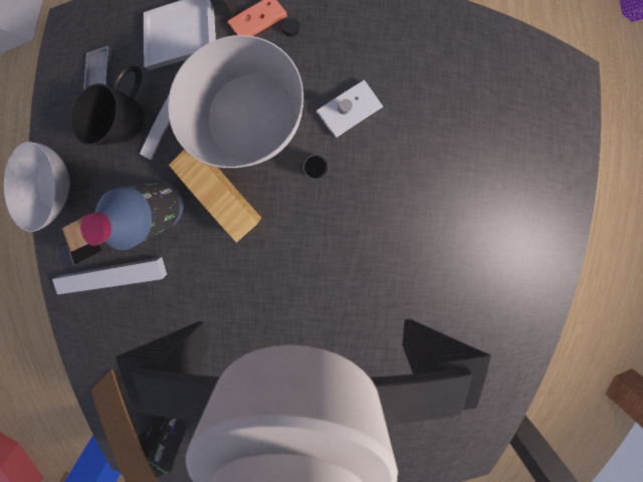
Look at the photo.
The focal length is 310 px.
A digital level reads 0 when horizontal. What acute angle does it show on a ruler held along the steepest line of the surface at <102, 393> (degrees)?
40 degrees.

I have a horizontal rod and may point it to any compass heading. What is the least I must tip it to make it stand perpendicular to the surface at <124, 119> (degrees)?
3 degrees.

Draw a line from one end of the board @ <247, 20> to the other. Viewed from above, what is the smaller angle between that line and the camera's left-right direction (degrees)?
33 degrees.

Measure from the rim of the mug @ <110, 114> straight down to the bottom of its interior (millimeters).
80 mm.

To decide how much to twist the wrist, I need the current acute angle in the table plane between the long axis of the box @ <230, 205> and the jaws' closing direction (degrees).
51 degrees.

